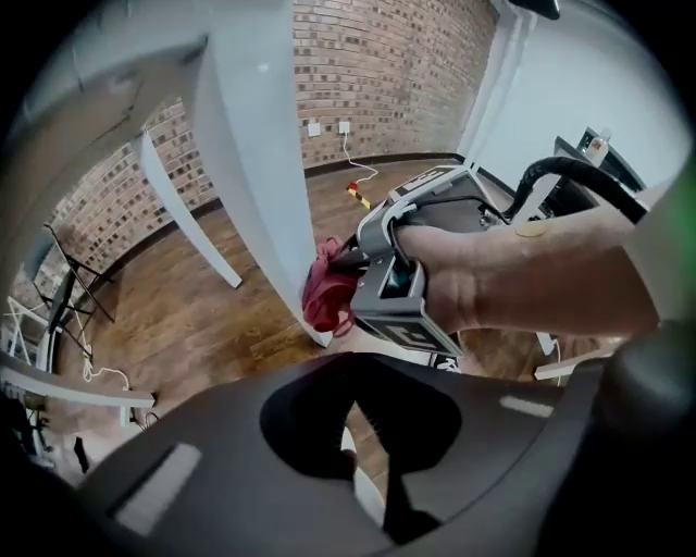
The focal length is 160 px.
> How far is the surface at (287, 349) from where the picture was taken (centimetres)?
55.6 centimetres or so.
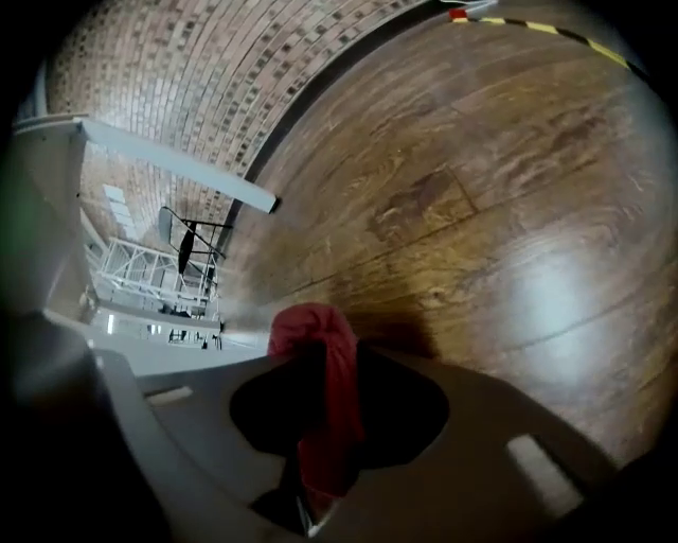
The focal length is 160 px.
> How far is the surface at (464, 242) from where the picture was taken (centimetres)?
10.7 centimetres or so.
